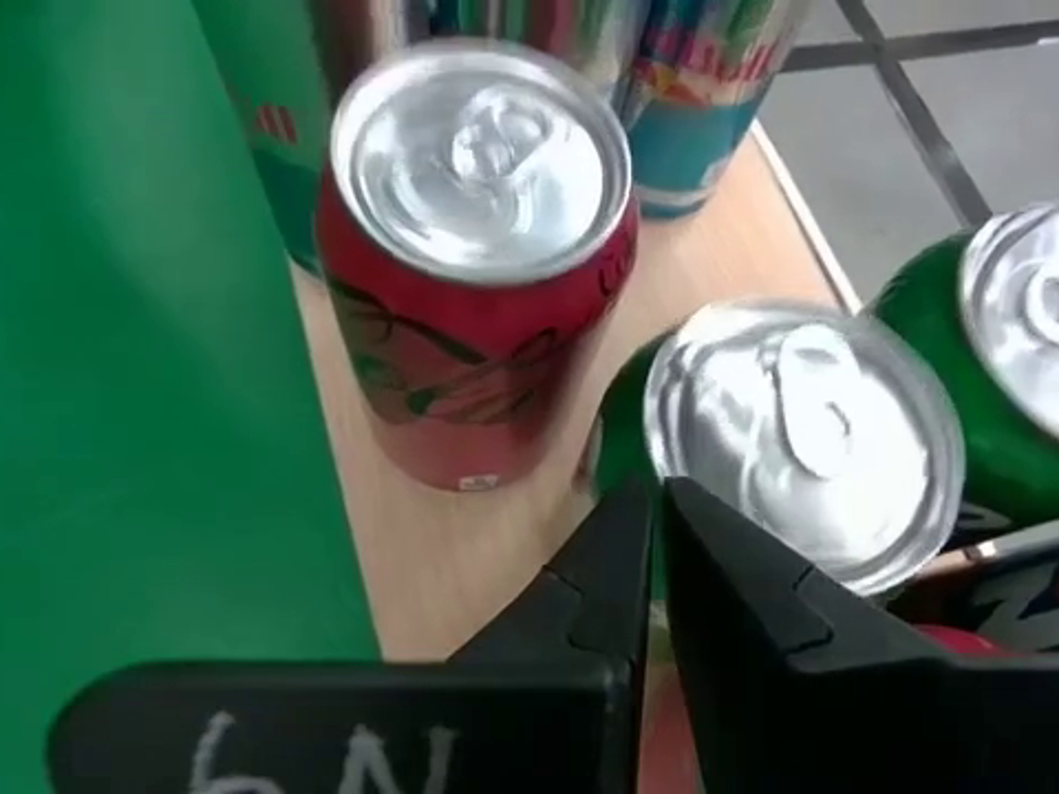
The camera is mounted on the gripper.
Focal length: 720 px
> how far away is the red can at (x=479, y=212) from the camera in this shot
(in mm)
It's about 127 mm away.
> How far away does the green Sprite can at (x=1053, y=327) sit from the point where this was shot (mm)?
I'd say 136 mm.
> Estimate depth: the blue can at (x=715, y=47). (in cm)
20.4 cm from the camera.
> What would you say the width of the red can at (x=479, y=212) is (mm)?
The red can at (x=479, y=212): about 57 mm.
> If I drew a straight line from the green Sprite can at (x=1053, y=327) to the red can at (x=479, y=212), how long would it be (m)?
Just about 0.110 m.
